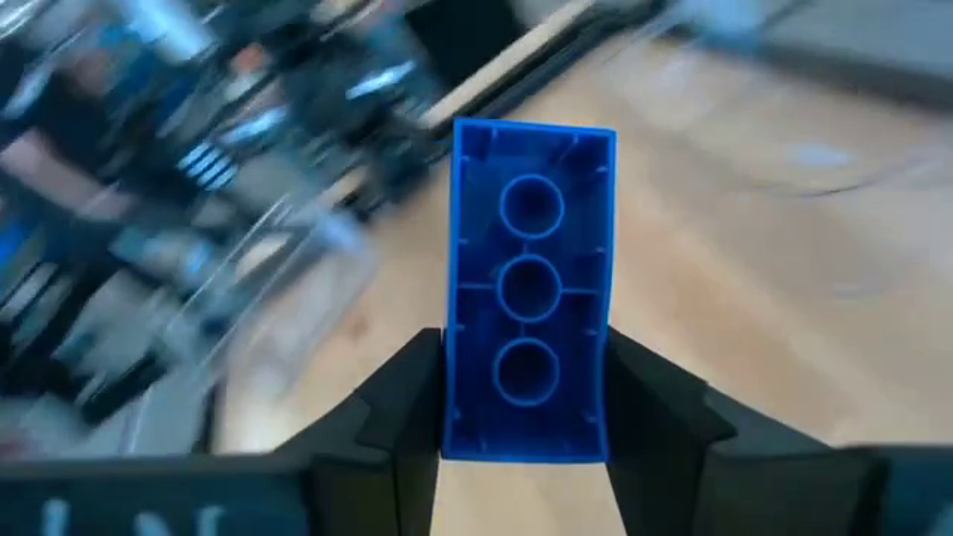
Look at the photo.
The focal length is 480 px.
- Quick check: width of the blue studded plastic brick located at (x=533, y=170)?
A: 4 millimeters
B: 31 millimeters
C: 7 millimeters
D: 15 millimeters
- B
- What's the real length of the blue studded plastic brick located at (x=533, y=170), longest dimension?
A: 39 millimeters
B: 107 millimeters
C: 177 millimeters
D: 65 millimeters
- D
